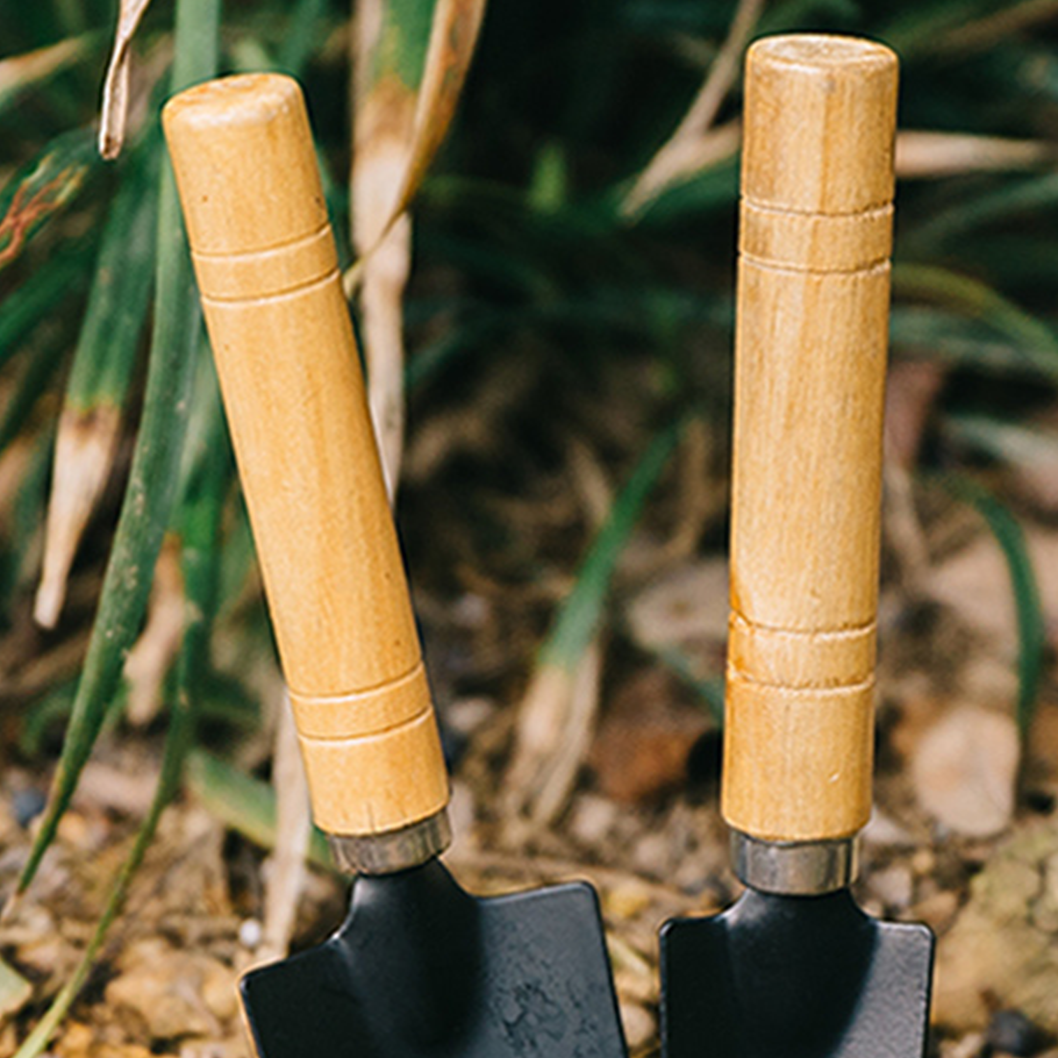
sensor-to-pointed garden trowel at 803,770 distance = 464 millimeters.
further back: the wooden handle at 808,440 or the surface at 29,945 = The surface at 29,945.
the long leaf at 159,403 camera range = 490 millimeters.
the surface at 994,917 distance from viewpoint = 544 millimeters.
